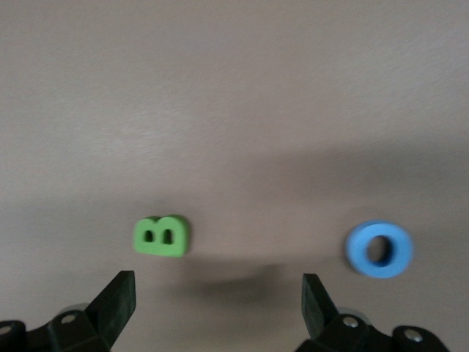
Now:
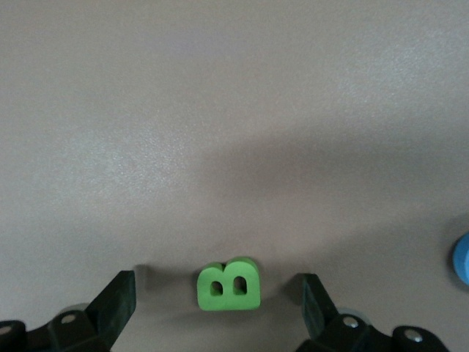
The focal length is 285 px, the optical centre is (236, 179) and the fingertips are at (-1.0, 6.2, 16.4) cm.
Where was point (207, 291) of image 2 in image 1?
[141, 237]
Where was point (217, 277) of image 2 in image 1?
[150, 227]
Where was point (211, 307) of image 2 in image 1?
[143, 250]
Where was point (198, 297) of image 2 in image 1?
[134, 241]
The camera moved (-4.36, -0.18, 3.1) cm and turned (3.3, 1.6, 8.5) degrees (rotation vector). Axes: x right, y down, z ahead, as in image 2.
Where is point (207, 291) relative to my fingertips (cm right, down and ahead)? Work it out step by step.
Same point in image 1: (141, 237)
Lens distortion: small
Corrected for the turn = (141, 237) rotated by (-3.3, -1.6, -8.5) degrees = (142, 269)
Parallax in x = 142 - 207 = -65 px
Pixels from centre = 142 - 236 = -94 px
Depth = (focal length * move right - pixels from centre * move ahead) / parallax = (285 * (-4.36) - (-94) * 3.1) / (-65) = (-1242.6 - (-291.4)) / (-65) = -951.2 / (-65) = 14.6 cm
Right of the camera = (x - centre x) * depth / focal length = (207 - 236) * 14.6 / 285 = -1.5 cm
Down from the camera = (y - centre y) * depth / focal length = (291 - 179) * 14.6 / 285 = 5.7 cm
From the fingertips = (right, down, depth) - fingertips = (-1.5, 5.7, 14.6) - (-1.0, 6.2, 16.4) = (-0.5, -0.5, -1.8) cm
Would the fingertips close on that exact spot? yes
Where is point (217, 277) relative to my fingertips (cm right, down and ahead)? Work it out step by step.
Same point in image 1: (150, 227)
Lens distortion: small
Corrected for the turn = (150, 227) rotated by (-3.3, -1.6, -8.5) degrees = (150, 258)
Parallax in x = 150 - 217 = -67 px
Pixels from centre = 150 - 236 = -86 px
Depth = (focal length * move right - pixels from centre * move ahead) / parallax = (285 * (-4.36) - (-86) * 3.1) / (-67) = (-1242.6 - (-266.6)) / (-67) = -976 / (-67) = 14.6 cm
Right of the camera = (x - centre x) * depth / focal length = (217 - 236) * 14.6 / 285 = -1.0 cm
Down from the camera = (y - centre y) * depth / focal length = (277 - 179) * 14.6 / 285 = 5.0 cm
From the fingertips = (right, down, depth) - fingertips = (-1.0, 5.0, 14.6) - (-1.0, 6.2, 16.4) = (0.0, -1.2, -1.8) cm
Would the fingertips close on that exact spot? maybe
